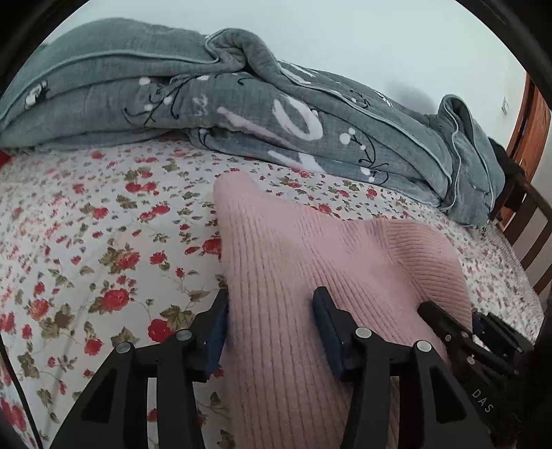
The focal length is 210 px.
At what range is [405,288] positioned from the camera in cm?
14.5

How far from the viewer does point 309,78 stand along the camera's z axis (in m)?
0.369

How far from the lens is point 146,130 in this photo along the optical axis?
0.296m

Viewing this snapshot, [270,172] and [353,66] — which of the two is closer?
[270,172]

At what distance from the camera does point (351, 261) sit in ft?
0.516

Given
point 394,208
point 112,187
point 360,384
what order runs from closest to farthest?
point 360,384 → point 112,187 → point 394,208

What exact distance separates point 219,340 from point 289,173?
28.6 cm

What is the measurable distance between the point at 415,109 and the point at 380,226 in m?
0.778

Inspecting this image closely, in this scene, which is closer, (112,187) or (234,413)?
(234,413)

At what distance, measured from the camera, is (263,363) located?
0.088 m

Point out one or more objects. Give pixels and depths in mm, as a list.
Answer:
- rumpled grey quilt [240, 114]: 277 mm

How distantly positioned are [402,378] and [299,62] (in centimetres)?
72.4

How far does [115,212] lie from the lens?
0.177 meters

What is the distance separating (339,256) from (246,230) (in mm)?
73

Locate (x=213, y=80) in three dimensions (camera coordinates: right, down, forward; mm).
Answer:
(-91, -247, 250)

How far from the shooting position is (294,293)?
117mm

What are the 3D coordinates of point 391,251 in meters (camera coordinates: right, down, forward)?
(0.106, 0.010, 0.169)

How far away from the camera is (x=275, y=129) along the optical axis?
300mm
